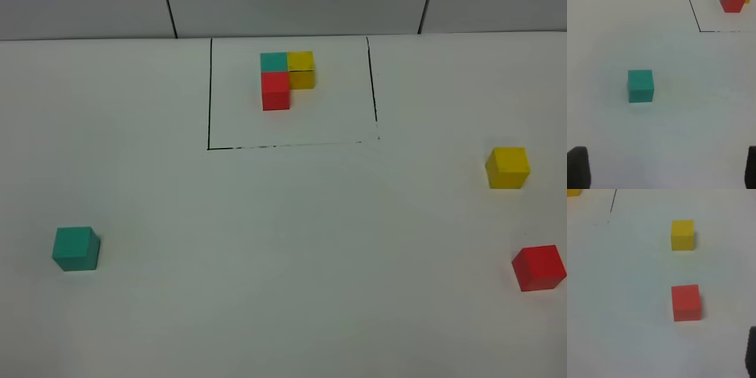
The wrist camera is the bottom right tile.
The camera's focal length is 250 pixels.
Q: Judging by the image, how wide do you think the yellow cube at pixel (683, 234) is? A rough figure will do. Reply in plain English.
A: About 4 cm.
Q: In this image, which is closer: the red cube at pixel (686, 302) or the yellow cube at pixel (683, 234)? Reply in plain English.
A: The red cube is the nearer one.
